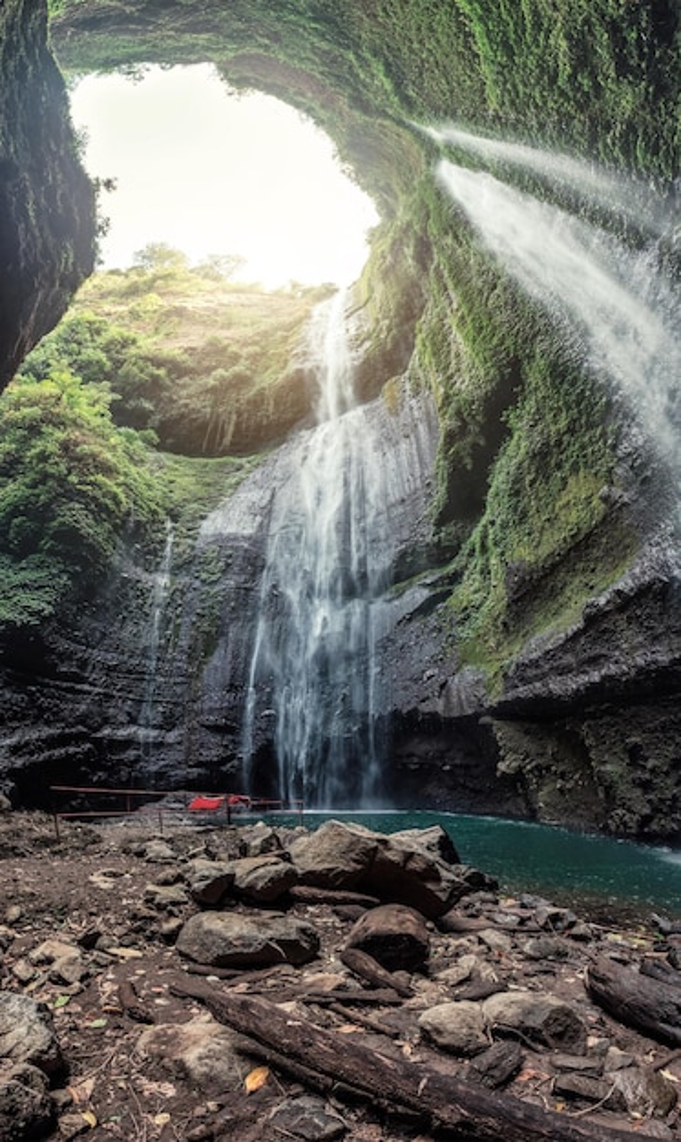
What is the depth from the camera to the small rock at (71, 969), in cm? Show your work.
Edge pixels: (50, 970), (88, 970)
Real size across the line of sight ≈ 21.6 cm
Apparent size = 88 - 50 = 38 px
Focal length ≈ 660 px
Depth = focal length × real size / apparent size = 660 × 21.6 / 38 = 375.2 cm
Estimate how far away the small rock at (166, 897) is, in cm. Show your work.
Edge pixels: (143, 897), (188, 897)
Real size across the line of sight ≈ 34.3 cm
Apparent size = 188 - 143 = 45 px
Depth = focal length × real size / apparent size = 660 × 34.3 / 45 = 503.1 cm
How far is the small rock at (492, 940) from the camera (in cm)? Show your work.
Edge pixels: (477, 934), (512, 944)
Real size across the line of sight ≈ 28.0 cm
Apparent size = √((512 - 477)² + (944 - 934)²) = 36 px
Depth = focal length × real size / apparent size = 660 × 28.0 / 36 = 513.3 cm
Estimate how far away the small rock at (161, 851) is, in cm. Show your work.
Edge pixels: (143, 854), (175, 854)
Real size across the line of sight ≈ 34.5 cm
Apparent size = 175 - 143 = 32 px
Depth = focal length × real size / apparent size = 660 × 34.5 / 32 = 711.6 cm
